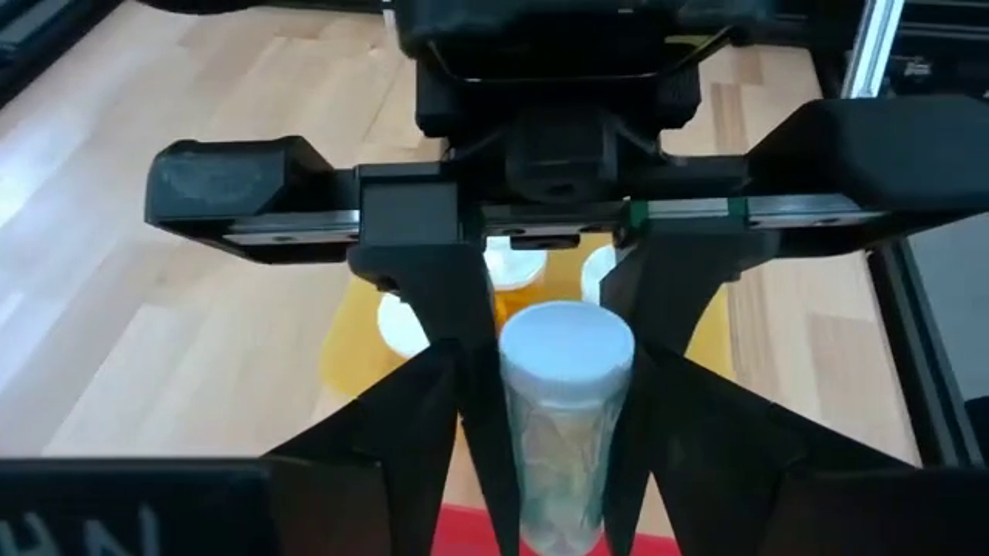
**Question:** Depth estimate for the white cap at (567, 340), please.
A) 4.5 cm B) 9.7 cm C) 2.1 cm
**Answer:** B

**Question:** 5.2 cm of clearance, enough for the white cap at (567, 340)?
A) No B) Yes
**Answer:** B

